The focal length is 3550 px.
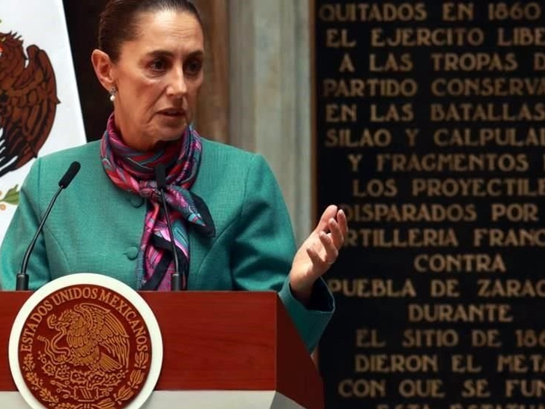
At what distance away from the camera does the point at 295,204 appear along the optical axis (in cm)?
1456

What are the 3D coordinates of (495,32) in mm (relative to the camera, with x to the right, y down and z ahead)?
(938, -721, 14918)

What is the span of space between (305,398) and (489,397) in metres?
8.28

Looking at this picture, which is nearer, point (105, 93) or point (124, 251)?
point (124, 251)

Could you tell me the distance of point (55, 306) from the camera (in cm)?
605

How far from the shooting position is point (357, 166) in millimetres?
14963

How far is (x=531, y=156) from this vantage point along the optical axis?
14944 mm

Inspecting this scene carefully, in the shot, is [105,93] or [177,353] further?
[105,93]

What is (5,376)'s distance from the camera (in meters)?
6.03

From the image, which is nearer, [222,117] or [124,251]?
[124,251]

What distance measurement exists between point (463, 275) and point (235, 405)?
911cm

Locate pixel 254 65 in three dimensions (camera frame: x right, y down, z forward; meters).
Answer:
(-0.07, -0.57, 14.55)

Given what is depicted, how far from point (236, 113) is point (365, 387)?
1305 millimetres

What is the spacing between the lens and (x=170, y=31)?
7.25 metres

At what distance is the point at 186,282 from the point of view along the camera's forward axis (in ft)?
23.5

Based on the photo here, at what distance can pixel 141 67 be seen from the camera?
727 centimetres

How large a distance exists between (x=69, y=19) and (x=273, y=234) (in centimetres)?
688

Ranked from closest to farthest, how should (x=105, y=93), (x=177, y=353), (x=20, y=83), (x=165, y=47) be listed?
1. (x=177, y=353)
2. (x=165, y=47)
3. (x=20, y=83)
4. (x=105, y=93)

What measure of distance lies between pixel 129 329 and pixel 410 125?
899 cm

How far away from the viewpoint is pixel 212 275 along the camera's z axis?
7.30m

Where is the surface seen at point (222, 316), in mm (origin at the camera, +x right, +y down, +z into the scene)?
(-84, 188, 5977)

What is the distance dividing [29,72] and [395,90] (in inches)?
135

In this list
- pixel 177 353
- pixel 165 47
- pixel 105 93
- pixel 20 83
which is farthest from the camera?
pixel 105 93
